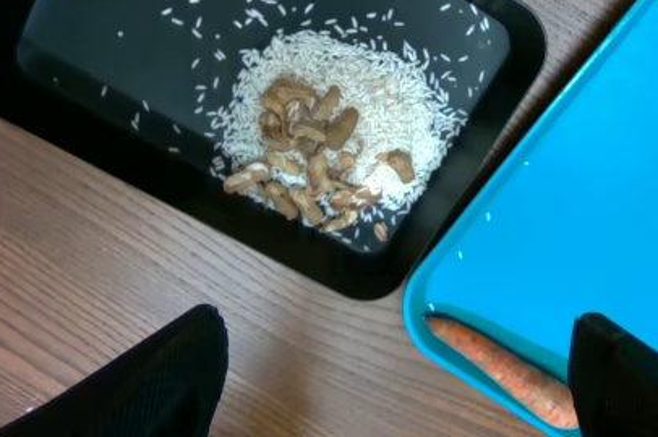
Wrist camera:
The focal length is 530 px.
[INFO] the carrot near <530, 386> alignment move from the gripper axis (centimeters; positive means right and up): [+8.4, -21.4]
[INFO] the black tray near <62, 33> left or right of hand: left
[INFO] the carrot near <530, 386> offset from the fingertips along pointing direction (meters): 0.164
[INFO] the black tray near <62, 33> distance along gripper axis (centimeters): 22.8
